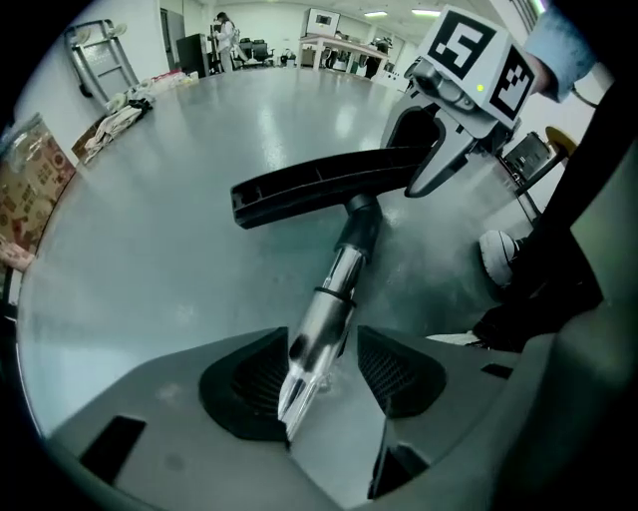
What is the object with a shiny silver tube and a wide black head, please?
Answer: A vacuum cleaner attachment
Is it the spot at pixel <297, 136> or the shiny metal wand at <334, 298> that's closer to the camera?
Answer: The shiny metal wand at <334, 298>.
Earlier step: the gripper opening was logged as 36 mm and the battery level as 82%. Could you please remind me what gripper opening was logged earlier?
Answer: The gripper opening was logged as 36 mm.
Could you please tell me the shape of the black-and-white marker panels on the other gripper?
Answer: The marker panels are roughly square.
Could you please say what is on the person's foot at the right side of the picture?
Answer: It is a shoe.
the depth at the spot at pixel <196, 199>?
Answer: 0.165 m.
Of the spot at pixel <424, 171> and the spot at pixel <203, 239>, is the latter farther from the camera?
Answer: Yes.
